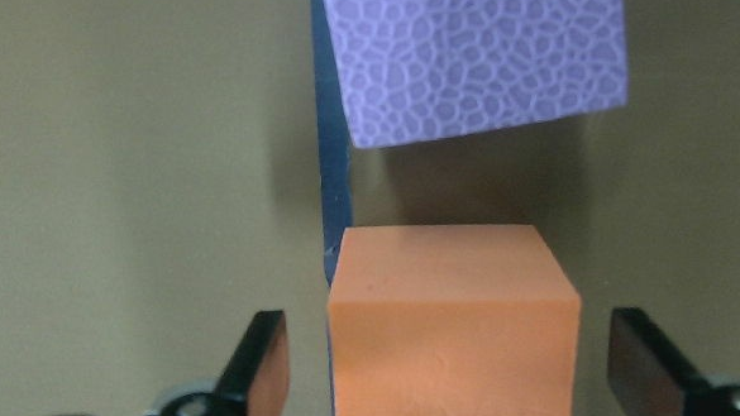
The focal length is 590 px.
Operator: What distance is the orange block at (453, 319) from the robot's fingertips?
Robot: 2.2 centimeters
